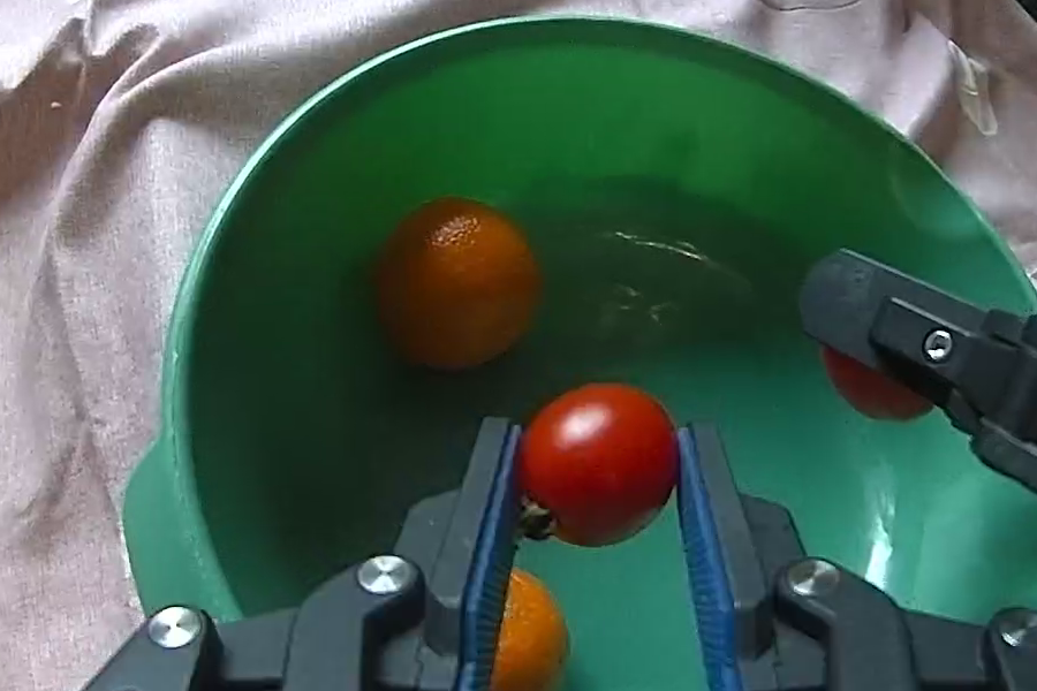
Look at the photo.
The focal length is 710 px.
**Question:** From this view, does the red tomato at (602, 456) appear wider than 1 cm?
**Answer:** Yes.

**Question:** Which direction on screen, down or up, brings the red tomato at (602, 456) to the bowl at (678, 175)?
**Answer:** Up.

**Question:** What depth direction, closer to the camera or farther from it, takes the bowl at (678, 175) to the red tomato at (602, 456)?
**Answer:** Closer.

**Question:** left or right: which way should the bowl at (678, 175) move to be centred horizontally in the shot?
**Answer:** Left.

